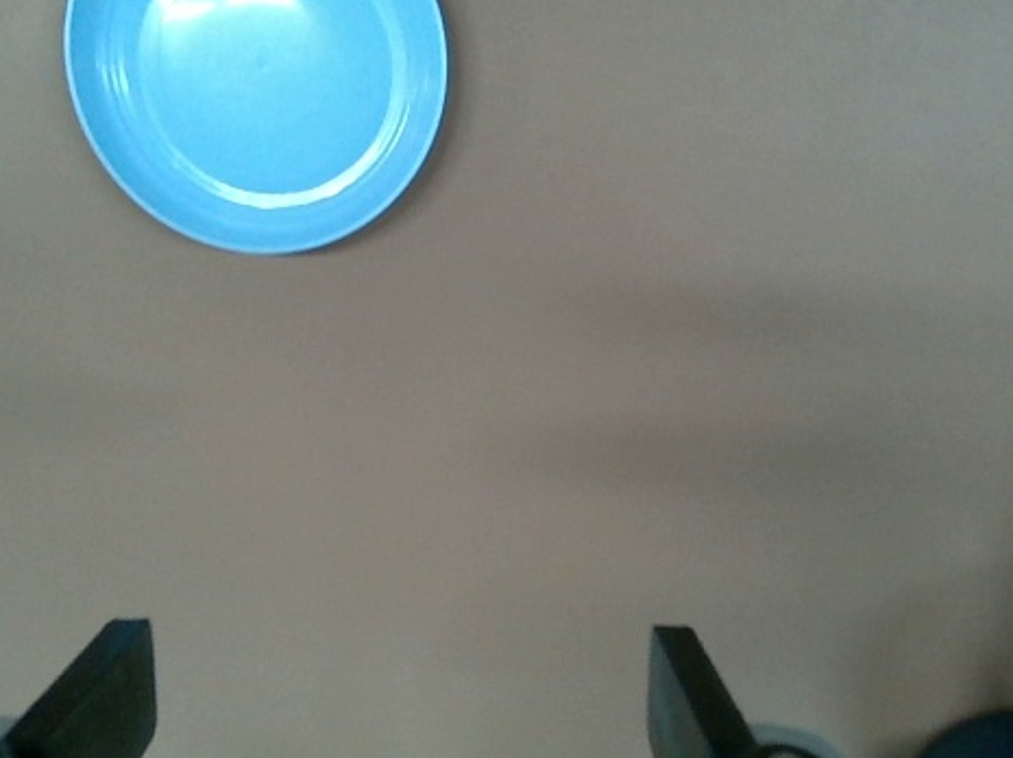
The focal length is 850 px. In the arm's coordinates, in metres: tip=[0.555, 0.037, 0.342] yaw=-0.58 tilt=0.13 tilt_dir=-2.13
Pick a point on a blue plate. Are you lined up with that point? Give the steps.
Blue plate: pixel (253, 35)
Going straight down, the gripper lands at: (439, 300)
Error right in the image ≈ -0.097 m
Error up in the image ≈ 0.147 m
Image right, in the arm's axes = (cos(yaw), sin(yaw)) = (cos(-0.58), sin(-0.58)) = (0.836, -0.548)
Image up, in the arm's axes = (-sin(yaw), cos(yaw)) = (0.548, 0.836)
Move = error right * image right + error up * image up = -0.097 * (0.836, -0.548) + 0.147 * (0.548, 0.836) = (-0.001, 0.176) m
Target = tip + move = (0.555, 0.037) + (-0.001, 0.176) = (0.554, 0.213) m
Length of the move = sqrt((-0.001)^2 + 0.176^2) = 0.176 m
Lined up (within 0.02 m)? 0.176 >= 0.02, so no
